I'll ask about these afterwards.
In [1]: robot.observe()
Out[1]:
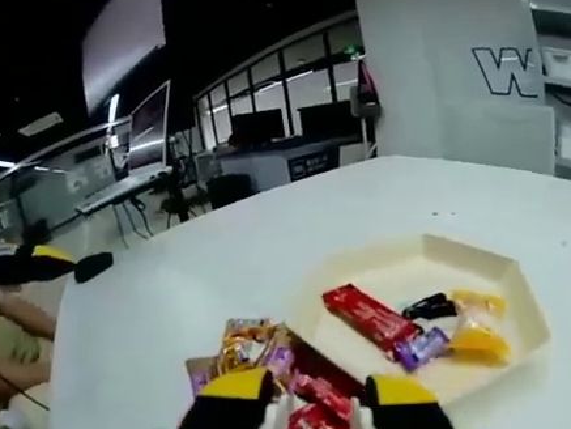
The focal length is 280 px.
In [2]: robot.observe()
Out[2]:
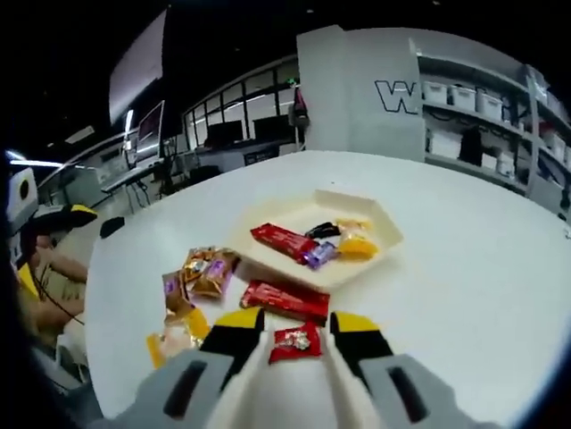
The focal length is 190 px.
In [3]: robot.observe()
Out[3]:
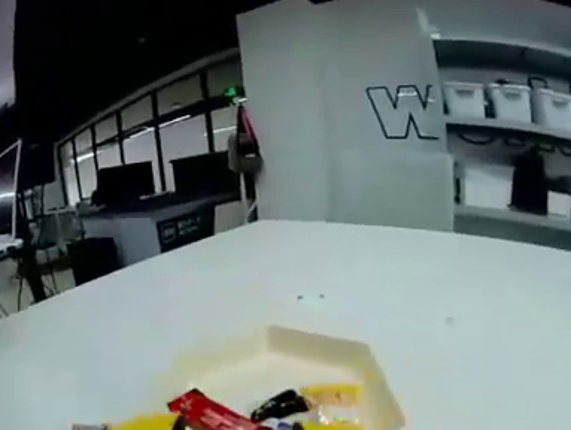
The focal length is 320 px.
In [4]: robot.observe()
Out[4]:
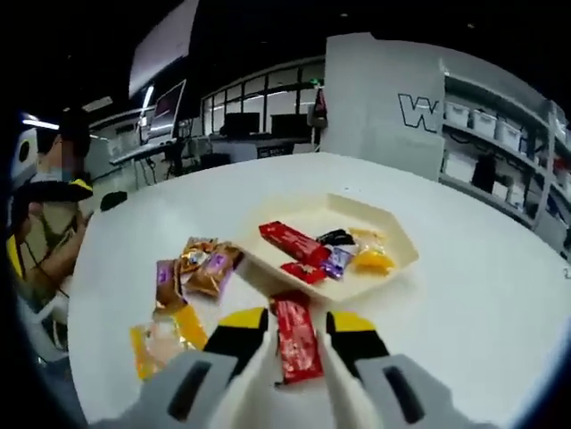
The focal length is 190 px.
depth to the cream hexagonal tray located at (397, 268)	0.181 m
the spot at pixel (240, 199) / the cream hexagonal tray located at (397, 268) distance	0.308 m
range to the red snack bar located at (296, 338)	0.115 m
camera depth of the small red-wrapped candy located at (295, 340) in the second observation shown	0.124 m
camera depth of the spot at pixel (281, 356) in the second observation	0.115 m
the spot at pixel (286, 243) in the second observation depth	0.223 m
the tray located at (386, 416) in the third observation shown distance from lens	0.192 m
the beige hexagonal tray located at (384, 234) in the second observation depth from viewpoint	0.220 m
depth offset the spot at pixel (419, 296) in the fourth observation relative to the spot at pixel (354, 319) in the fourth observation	0.072 m
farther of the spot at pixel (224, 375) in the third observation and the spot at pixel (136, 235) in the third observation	the spot at pixel (136, 235) in the third observation
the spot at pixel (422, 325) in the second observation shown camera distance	0.123 m
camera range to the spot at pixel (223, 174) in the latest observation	0.549 m
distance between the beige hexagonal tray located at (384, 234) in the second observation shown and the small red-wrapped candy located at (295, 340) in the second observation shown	0.167 m
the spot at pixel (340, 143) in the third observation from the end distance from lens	2.311 m
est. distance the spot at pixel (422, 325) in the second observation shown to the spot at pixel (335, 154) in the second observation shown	0.936 m
